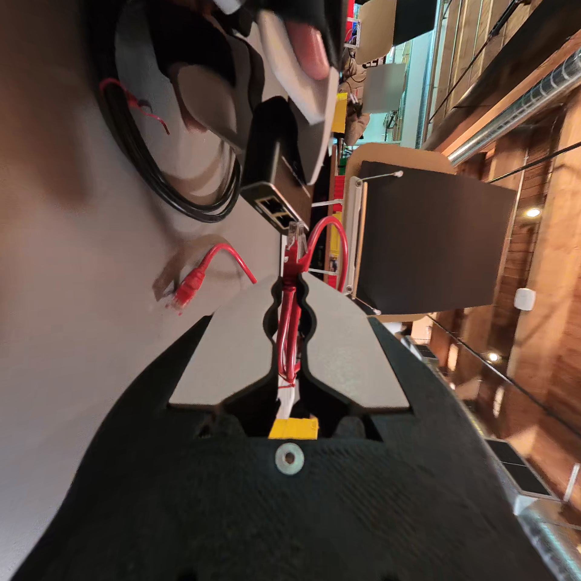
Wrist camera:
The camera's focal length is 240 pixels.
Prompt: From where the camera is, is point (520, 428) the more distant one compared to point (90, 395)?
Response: yes

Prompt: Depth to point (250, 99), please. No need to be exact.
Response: about 15 centimetres

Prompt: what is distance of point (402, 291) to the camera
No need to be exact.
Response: about 51 centimetres

